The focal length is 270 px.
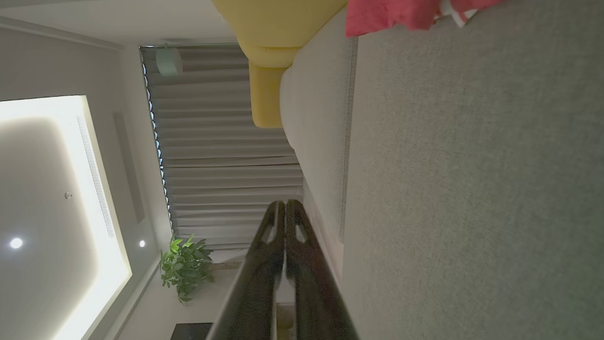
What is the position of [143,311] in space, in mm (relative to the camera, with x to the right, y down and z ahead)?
(-1859, 1657, 2933)

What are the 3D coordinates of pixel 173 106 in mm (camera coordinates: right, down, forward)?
(-1660, -823, 3433)

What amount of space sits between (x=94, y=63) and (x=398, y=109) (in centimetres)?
351.5

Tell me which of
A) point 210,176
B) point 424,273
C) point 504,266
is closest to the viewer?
point 504,266

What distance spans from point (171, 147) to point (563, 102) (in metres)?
3.95

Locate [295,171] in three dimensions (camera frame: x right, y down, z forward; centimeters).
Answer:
(-9.1, 1.8, 382.3)

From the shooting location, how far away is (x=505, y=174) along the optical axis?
13.5 centimetres

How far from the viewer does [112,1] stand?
1512 millimetres

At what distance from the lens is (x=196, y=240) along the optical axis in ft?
11.66

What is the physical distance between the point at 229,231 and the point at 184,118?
1751 mm

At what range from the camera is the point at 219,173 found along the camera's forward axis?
374.0 centimetres

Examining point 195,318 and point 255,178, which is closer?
point 195,318

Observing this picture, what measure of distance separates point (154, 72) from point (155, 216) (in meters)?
2.00

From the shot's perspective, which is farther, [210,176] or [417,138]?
[210,176]

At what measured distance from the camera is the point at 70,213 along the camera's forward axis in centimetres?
241.5

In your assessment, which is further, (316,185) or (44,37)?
(44,37)

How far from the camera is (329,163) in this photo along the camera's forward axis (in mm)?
645

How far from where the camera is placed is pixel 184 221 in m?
3.91

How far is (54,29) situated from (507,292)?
10.070 feet

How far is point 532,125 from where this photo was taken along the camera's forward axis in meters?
0.12

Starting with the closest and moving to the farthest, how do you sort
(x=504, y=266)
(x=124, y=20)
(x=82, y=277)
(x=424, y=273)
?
(x=504, y=266), (x=424, y=273), (x=124, y=20), (x=82, y=277)

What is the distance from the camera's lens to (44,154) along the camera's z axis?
2.15 m

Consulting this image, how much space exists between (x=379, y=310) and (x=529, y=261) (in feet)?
0.61
